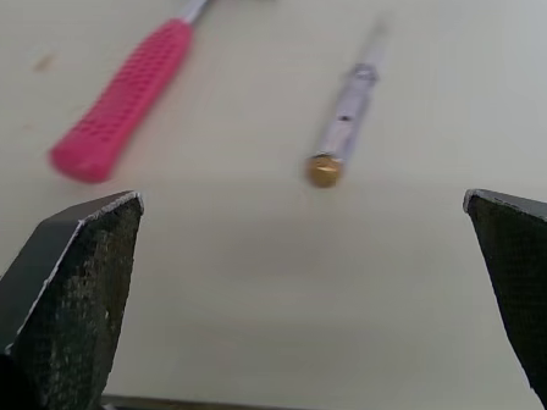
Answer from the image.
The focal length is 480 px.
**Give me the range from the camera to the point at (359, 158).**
approximately 184mm

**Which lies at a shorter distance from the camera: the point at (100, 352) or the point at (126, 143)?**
the point at (100, 352)

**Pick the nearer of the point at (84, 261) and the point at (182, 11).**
the point at (84, 261)

